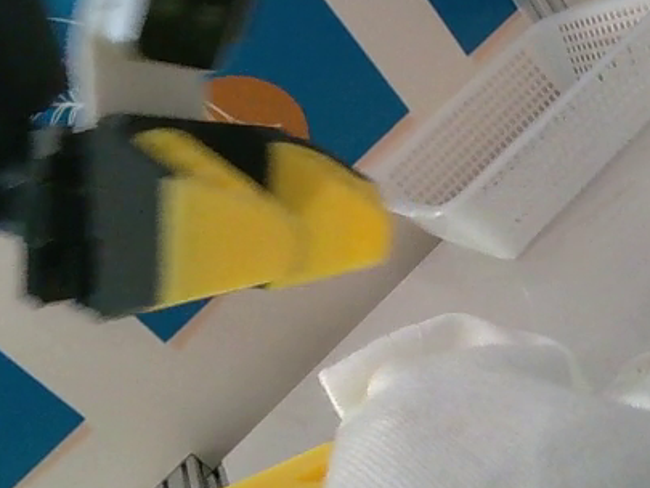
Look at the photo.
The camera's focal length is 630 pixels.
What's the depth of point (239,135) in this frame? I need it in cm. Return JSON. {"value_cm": 25}
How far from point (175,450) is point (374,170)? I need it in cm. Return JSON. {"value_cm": 42}
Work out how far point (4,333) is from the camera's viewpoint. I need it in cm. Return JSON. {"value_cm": 69}
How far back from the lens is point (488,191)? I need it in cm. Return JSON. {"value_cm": 56}
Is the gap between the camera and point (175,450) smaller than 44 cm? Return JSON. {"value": false}
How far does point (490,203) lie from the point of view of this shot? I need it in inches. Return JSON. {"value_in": 22}
